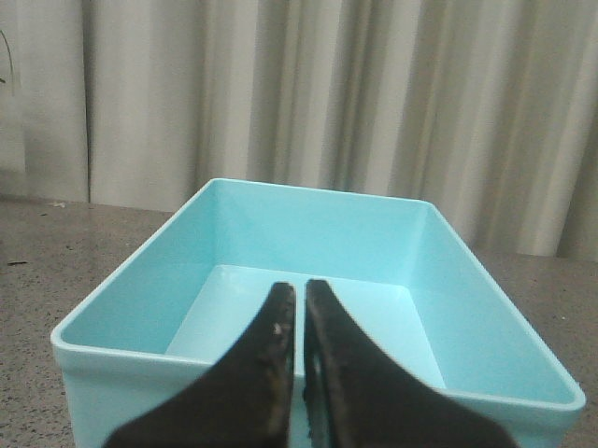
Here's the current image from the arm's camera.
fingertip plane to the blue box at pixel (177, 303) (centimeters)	24.0
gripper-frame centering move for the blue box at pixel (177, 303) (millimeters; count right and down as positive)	-99, 143
